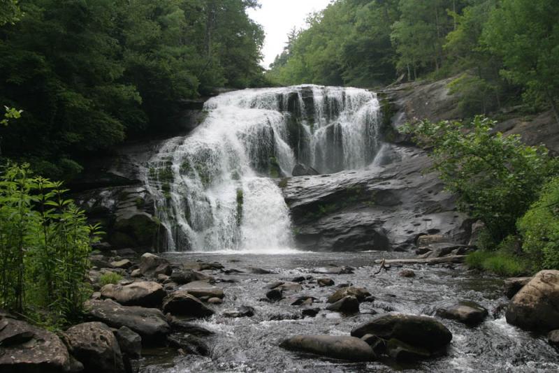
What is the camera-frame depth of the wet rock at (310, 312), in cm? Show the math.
Opposite edges: (301, 311), (319, 311)
True size across the line of sight ~ 34.0 cm
Size in the image = 319 - 301 = 18 px
Focal length ~ 410 px
Distance = focal length * true size / size in the image = 410 * 34.0 / 18 = 774.4 cm
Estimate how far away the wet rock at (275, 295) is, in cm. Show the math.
Opposite edges: (265, 294), (282, 294)
True size across the line of sight ~ 37.3 cm
Size in the image = 282 - 265 = 17 px
Distance = focal length * true size / size in the image = 410 * 37.3 / 17 = 899.6 cm
